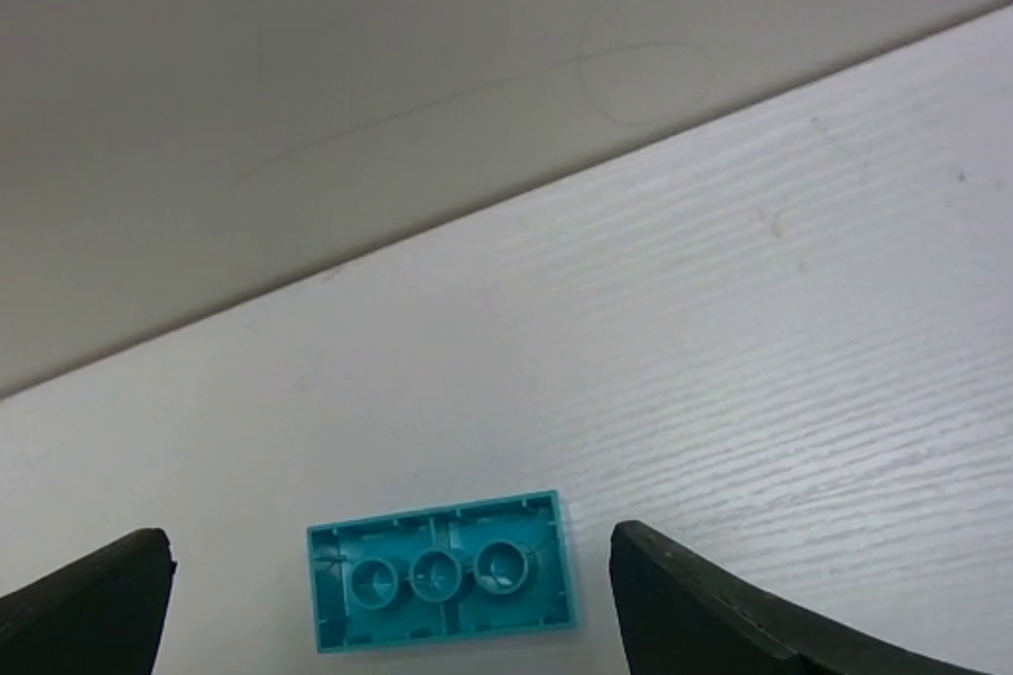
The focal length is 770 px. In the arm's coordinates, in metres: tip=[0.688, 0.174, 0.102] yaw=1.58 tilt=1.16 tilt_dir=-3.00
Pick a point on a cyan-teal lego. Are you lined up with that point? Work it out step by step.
Cyan-teal lego: at (470, 571)
Spot straight below the gripper: (451, 566)
Gap right in the picture ≈ 0.005 m
Gap up in the picture ≈ -0.001 m
Picture right, in the arm's axes = (cos(yaw), sin(yaw)) = (cos(1.58), sin(1.58)) = (-0.009, 1.000)
Picture up, in the arm's axes = (-sin(yaw), cos(yaw)) = (-1.000, -0.009)
Move = gap right × picture right + gap up × picture up = 0.005 × (-0.009, 1.000) + (-0.001) × (-1.000, -0.009) = (0.001, 0.005) m
New position = tip + move = (0.688, 0.174) + (0.001, 0.005) = (0.689, 0.179) m
Length of the move = √(0.001² + 0.005²) = 0.005 m
Lined up (within 0.02 m)? 0.005 < 0.02, so yes
